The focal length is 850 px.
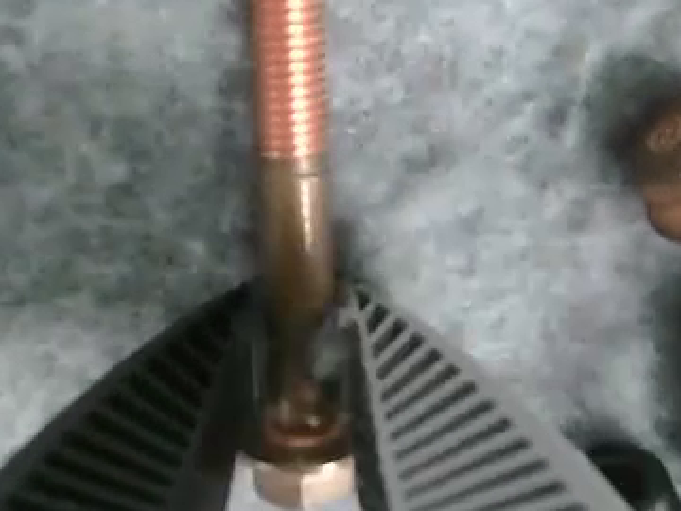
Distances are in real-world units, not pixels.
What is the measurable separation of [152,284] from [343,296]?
26 millimetres

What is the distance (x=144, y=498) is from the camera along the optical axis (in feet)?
0.299

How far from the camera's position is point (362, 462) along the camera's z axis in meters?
0.107

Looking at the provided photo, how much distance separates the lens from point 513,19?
10.1 centimetres

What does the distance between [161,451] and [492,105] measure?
0.185 ft

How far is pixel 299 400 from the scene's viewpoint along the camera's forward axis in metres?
0.119

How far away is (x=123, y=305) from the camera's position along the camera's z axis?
0.116m

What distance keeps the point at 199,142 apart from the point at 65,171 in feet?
0.060

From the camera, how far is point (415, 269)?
0.114 meters

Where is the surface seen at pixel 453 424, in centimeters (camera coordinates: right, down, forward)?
(1.3, 1.9, 9.8)

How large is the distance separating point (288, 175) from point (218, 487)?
39 mm

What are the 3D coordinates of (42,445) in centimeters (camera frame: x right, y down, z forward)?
(-3.3, 2.1, 9.6)

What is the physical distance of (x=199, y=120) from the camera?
0.106 meters

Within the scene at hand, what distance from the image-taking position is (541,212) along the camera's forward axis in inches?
4.34

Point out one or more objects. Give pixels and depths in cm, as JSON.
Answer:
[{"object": "copper bolt", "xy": [290, 89], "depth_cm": 10.3}]
